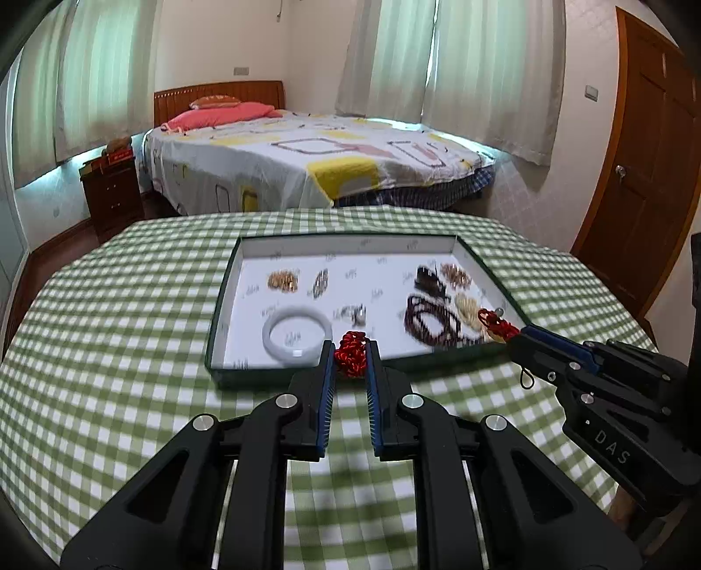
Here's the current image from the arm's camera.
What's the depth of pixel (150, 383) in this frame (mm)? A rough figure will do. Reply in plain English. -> Around 189 millimetres.
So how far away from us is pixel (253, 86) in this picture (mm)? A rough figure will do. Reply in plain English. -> Close to 1972 millimetres.
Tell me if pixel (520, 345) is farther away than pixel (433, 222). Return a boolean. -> false
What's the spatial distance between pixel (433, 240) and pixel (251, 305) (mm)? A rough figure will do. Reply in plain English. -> Estimated: 275 millimetres.
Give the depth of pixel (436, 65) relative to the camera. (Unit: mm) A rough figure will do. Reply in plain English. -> The camera is 1271 millimetres from pixel (436, 65).
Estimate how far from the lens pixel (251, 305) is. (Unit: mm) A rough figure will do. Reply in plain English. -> Pixel (251, 305) sits about 285 millimetres away.
